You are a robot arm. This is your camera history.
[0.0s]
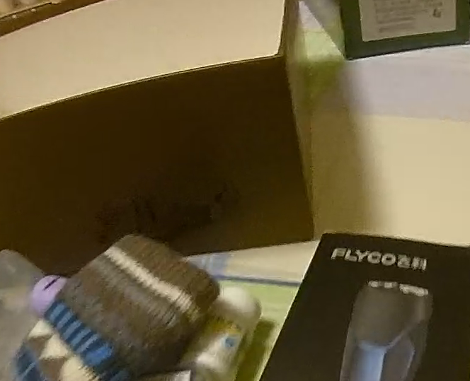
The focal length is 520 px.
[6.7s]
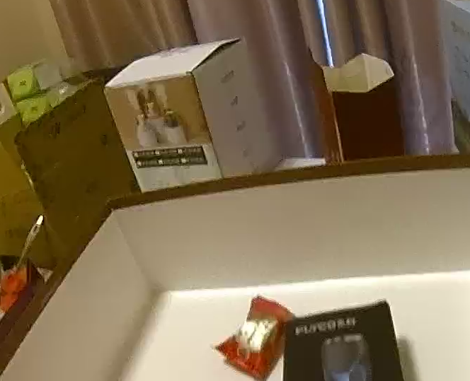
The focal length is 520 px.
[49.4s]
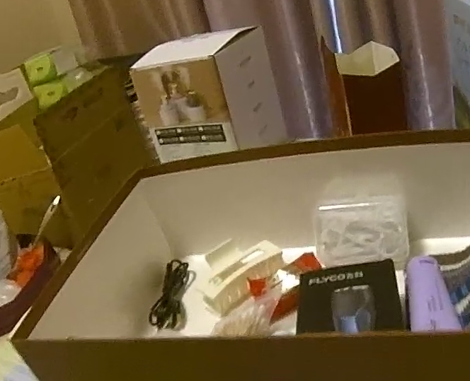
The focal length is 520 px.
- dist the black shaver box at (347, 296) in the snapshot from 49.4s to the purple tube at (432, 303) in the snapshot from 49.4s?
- The real-world distance between the black shaver box at (347, 296) in the snapshot from 49.4s and the purple tube at (432, 303) in the snapshot from 49.4s is approximately 6.5 centimetres.
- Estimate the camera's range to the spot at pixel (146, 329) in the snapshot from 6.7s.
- The photo places the spot at pixel (146, 329) in the snapshot from 6.7s at a depth of 49.5 centimetres.
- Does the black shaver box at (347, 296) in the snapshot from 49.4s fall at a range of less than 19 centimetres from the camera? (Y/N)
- N.
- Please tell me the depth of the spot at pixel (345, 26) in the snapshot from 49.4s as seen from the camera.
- Looking through the camera, the spot at pixel (345, 26) in the snapshot from 49.4s is about 142.9 centimetres away.
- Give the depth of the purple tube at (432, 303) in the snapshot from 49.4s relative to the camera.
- The purple tube at (432, 303) in the snapshot from 49.4s sits 36.2 centimetres from the camera.
